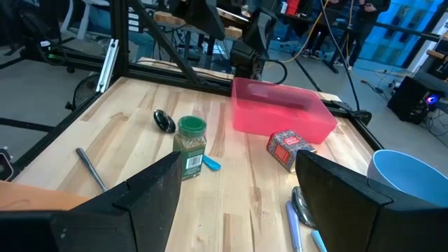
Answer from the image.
What distance along the pointing axis separates the jaws from the green-lidded spice jar at pixel (190, 141)? In inches, please. Use a full sentence.

Along the gripper's pointing direction, the green-lidded spice jar at pixel (190, 141) lies ahead of the fingertips by 8.7 inches.

left or right of the jaws: the green lid at pixel (192, 124)
Use a full sentence.

The side of the gripper that the green lid at pixel (192, 124) is on is the left.

how much further forward from the fingertips to the green lid at pixel (192, 124)
In inches, please. Use a full sentence.

The green lid at pixel (192, 124) lies ahead of the gripper tips, along the gripper axis, by 9.6 inches.

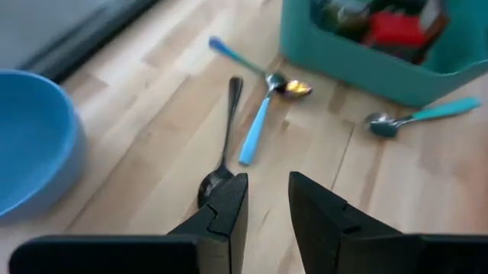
What distance along the pointing axis separates the jaws from the blue bowl at pixel (43, 151)? In inches, please. Use a full sentence.

Along the gripper's pointing direction, the blue bowl at pixel (43, 151) lies ahead of the fingertips by 5.8 inches.

left or right of the jaws: the blue bowl at pixel (43, 151)
Use a full sentence.

The side of the gripper that the blue bowl at pixel (43, 151) is on is the left.

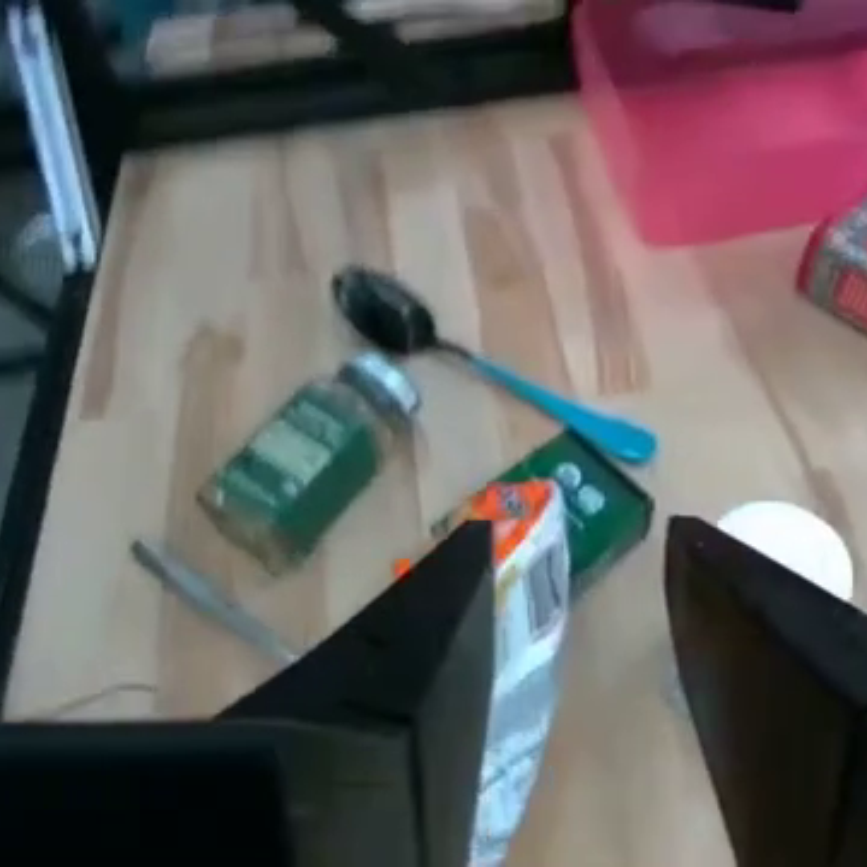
What distance along the pointing axis separates the jaws from the black spoon at pixel (384, 309)? In inches, please. Use a full sentence.

Along the gripper's pointing direction, the black spoon at pixel (384, 309) lies ahead of the fingertips by 12.7 inches.

left or right of the jaws: the black spoon at pixel (384, 309)
Use a full sentence.

The side of the gripper that the black spoon at pixel (384, 309) is on is the left.

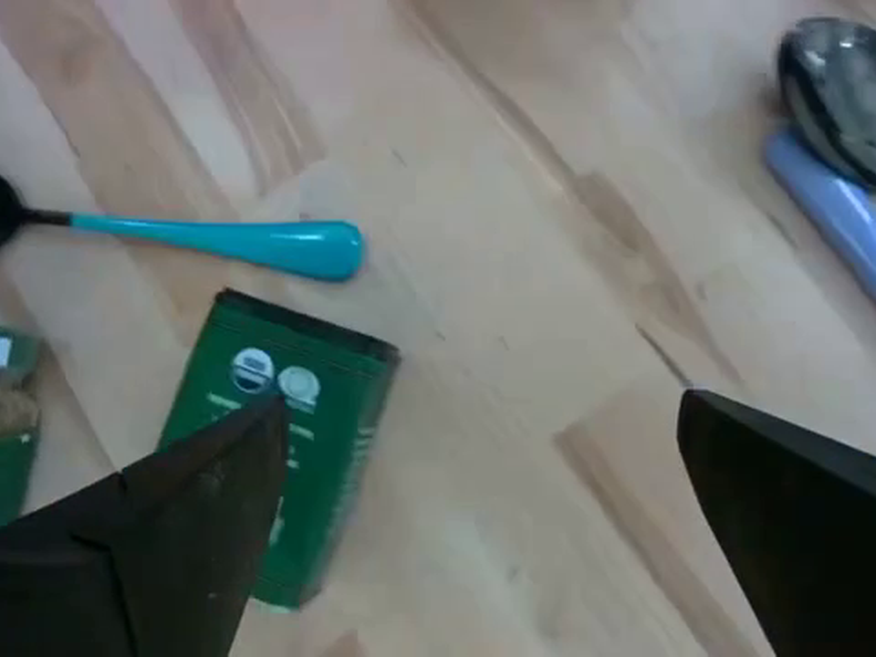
What distance along the pointing axis separates the jaws from the turquoise spoon handle at pixel (312, 249)? In inches, please. Use a full sentence.

Along the gripper's pointing direction, the turquoise spoon handle at pixel (312, 249) lies ahead of the fingertips by 4.2 inches.

left or right of the jaws: the green spice tin at pixel (269, 353)
Use a full sentence.

The side of the gripper that the green spice tin at pixel (269, 353) is on is the left.

